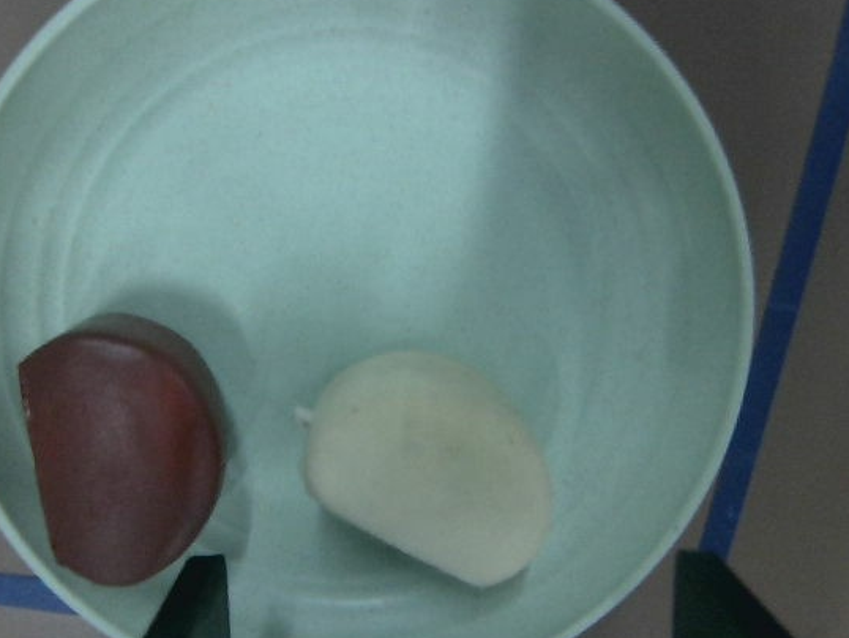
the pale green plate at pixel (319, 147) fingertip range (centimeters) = 10.9
